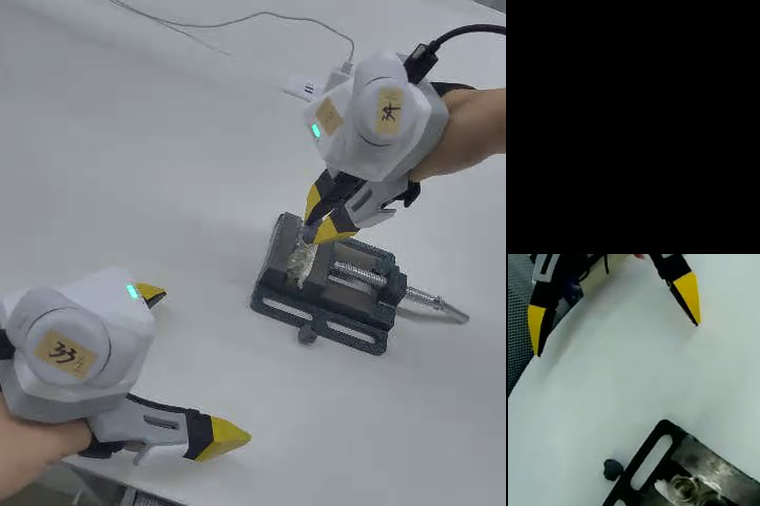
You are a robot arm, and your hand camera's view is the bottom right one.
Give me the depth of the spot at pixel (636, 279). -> I'd estimate 25.9 centimeters.
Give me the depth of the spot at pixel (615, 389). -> I'd estimate 21.6 centimeters.
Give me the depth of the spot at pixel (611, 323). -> I'd estimate 24.5 centimeters.
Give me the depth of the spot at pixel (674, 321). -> I'd estimate 22.4 centimeters.
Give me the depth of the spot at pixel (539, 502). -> I'd estimate 20.6 centimeters.
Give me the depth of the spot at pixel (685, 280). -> I'd estimate 17.5 centimeters.
